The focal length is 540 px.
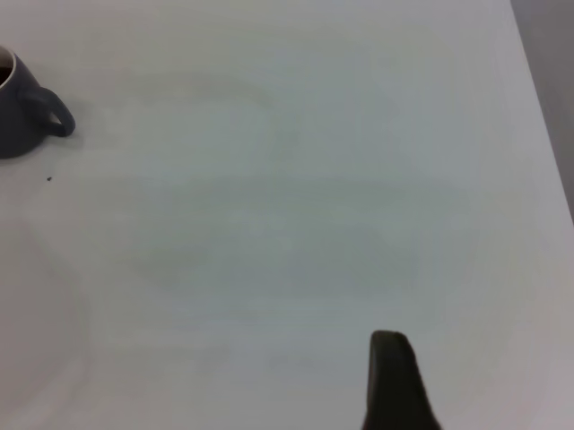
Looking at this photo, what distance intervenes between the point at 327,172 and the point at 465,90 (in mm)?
203

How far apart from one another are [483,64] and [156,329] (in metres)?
0.484

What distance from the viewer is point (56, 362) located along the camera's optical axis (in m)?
0.469

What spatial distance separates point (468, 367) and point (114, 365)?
1.002ft

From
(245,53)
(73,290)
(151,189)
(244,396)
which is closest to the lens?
(244,396)

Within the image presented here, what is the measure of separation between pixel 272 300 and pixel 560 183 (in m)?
0.332

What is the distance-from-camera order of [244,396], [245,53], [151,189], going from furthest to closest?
[245,53]
[151,189]
[244,396]

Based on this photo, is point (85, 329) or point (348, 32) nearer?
point (85, 329)

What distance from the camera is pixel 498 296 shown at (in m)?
0.512

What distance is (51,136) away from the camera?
58.5 centimetres

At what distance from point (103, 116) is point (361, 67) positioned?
0.301 metres

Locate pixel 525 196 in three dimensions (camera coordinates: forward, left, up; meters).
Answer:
(0.567, -0.250, 0.024)

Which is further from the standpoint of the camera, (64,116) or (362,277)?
(64,116)

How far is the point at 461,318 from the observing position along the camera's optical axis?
19.69 inches

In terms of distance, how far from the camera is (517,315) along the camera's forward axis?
503 mm

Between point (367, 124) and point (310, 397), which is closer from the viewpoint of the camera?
point (310, 397)

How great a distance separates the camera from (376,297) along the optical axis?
0.507m

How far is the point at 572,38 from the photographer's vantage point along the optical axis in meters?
0.782

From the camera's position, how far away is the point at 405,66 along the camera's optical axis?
651 mm

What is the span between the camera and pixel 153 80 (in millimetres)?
628

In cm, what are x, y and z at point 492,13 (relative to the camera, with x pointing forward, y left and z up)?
(70.2, -26.8, 26.3)

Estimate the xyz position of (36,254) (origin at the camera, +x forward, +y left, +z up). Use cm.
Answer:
(51.8, 23.1, -3.3)

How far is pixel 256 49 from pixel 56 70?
23.0 cm
